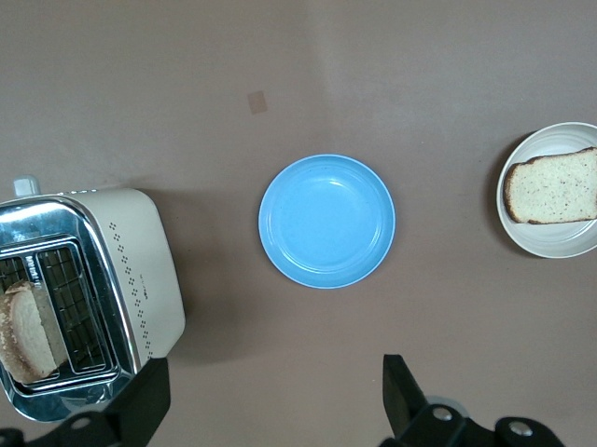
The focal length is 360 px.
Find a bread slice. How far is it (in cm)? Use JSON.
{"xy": [550, 188], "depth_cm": 52.7}
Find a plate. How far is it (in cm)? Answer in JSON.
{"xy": [326, 211], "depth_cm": 54.1}
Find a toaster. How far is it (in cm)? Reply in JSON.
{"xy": [91, 246], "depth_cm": 36.9}
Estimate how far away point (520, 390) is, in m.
0.594
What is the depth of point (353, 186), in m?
0.533
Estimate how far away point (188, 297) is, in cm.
56.7
